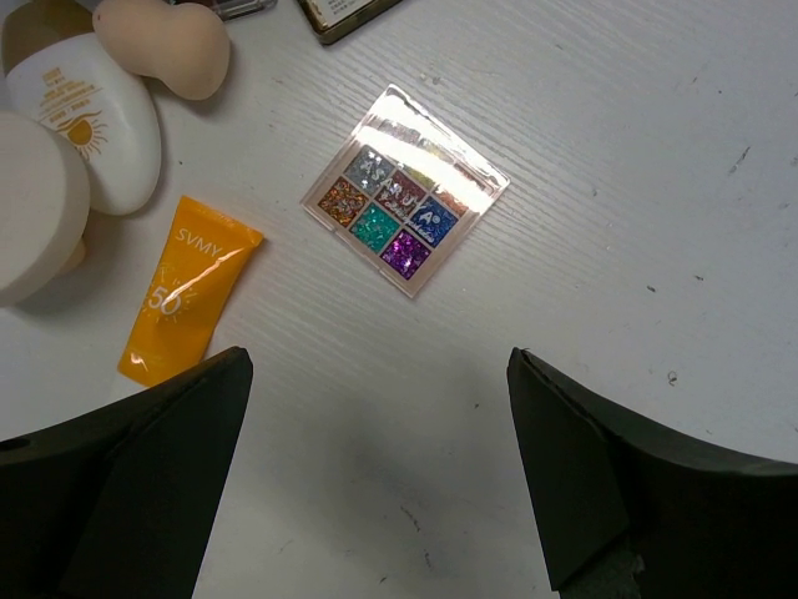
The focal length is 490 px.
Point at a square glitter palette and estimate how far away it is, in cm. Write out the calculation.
Position in the image: (405, 190)
Edges: (354, 249), (452, 131)
Apparent span = sqrt((452 - 354)^2 + (249 - 131)^2) = 153 px
True span: about 7.2 cm
Depth = focal length * true span / apparent span = 490 * 7.2 / 153 = 23.1 cm
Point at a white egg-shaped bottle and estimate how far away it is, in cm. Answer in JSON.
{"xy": [67, 86], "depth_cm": 21.7}
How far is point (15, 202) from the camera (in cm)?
19.4
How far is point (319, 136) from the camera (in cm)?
23.4
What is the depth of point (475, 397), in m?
0.238
